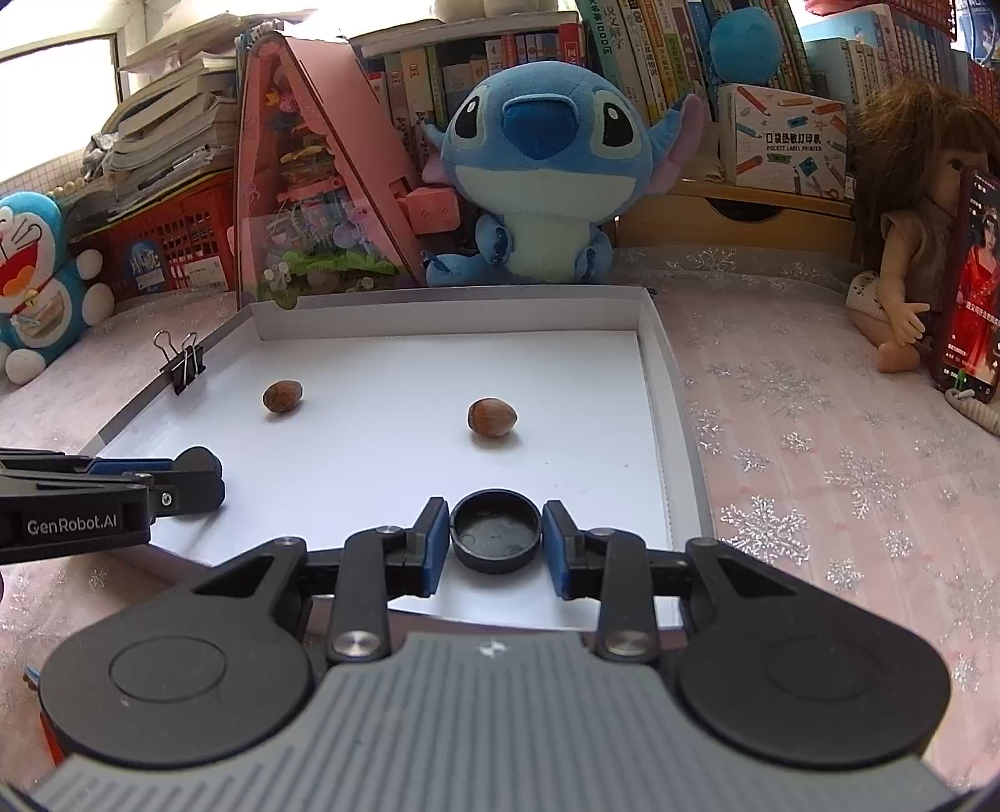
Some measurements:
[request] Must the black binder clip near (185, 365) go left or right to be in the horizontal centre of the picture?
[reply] Right.
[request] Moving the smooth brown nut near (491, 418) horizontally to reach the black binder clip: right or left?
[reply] Left.
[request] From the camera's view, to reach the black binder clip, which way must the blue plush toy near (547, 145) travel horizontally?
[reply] Left.
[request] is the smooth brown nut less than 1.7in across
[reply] Yes.
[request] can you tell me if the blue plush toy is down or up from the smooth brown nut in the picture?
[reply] Up.
